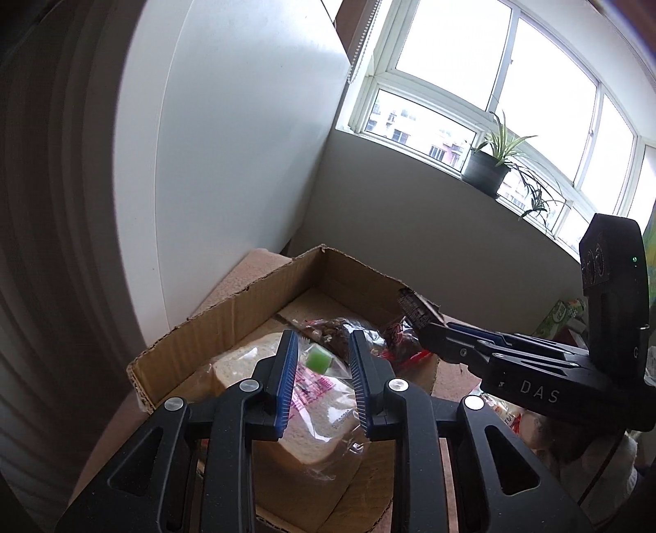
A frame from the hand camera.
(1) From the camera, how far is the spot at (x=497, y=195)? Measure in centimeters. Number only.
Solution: 64.9
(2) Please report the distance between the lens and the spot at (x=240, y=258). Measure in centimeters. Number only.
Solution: 36.1
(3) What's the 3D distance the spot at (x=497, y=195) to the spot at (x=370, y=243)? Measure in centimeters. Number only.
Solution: 46.3
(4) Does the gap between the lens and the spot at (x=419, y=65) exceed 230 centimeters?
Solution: Nope
